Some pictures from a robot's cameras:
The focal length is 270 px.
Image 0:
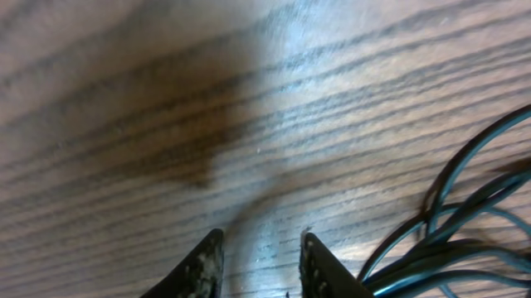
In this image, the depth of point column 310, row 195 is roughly 12.0 cm.
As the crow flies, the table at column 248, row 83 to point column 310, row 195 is 5.6 cm.
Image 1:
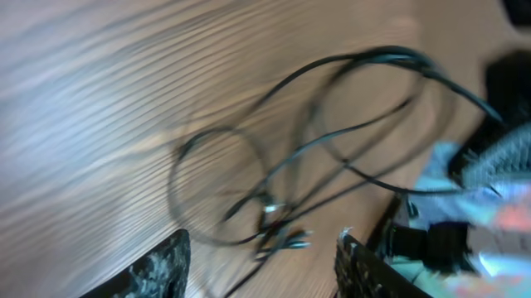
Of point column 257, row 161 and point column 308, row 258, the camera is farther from point column 308, row 258.
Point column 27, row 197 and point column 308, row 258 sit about 34.2 cm from each other.
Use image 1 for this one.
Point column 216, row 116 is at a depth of 30.5 cm.
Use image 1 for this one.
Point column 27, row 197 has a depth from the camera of 19.0 cm.
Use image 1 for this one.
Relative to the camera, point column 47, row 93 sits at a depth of 20.1 cm.
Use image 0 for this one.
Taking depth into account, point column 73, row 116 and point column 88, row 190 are 3.1 cm apart.
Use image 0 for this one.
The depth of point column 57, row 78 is 9.5 cm.
